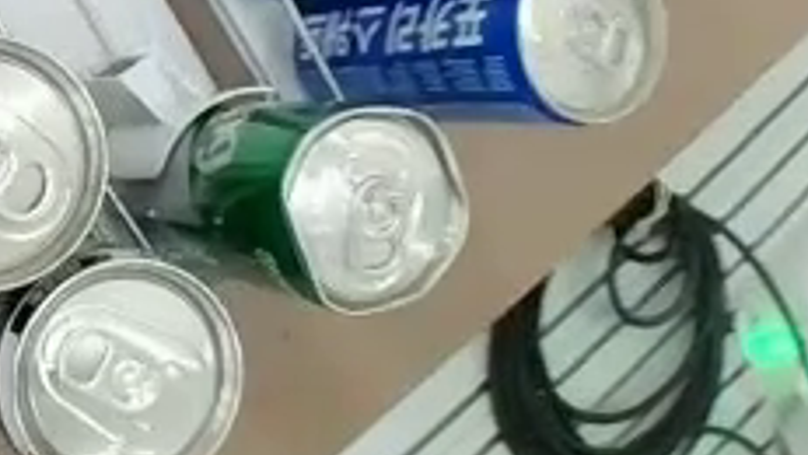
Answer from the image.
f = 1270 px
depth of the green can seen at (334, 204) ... 29.6 cm
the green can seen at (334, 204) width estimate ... 4.4 cm
